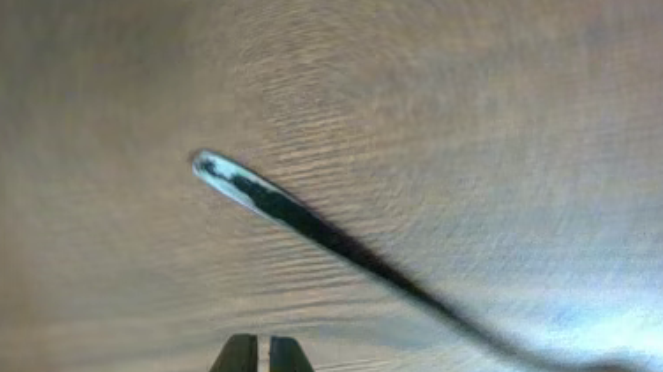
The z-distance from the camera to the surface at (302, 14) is 19 centimeters.
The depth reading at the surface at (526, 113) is 19 centimeters.
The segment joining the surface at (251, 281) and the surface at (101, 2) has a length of 11 centimeters.
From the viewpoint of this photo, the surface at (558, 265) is 20 centimeters away.
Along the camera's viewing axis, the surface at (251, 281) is 20 centimeters out.
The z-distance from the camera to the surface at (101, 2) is 20 centimeters.
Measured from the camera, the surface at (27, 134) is 20 centimeters away.
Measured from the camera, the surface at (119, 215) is 20 centimeters away.
